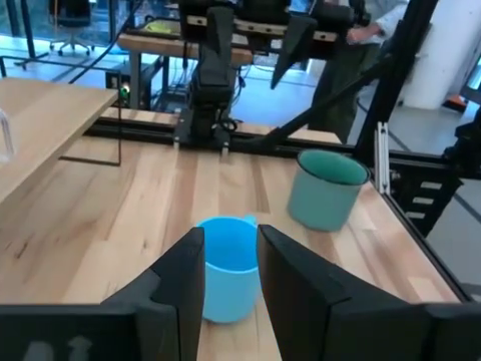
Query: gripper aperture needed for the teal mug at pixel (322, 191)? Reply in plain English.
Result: Approximately 9.3 cm.
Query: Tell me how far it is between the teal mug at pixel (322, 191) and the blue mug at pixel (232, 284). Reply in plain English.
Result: I'd say 23.9 cm.
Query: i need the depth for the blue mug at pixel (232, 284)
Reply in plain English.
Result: The depth is 31.1 cm.
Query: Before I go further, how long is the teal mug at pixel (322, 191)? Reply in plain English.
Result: close to 13.1 cm
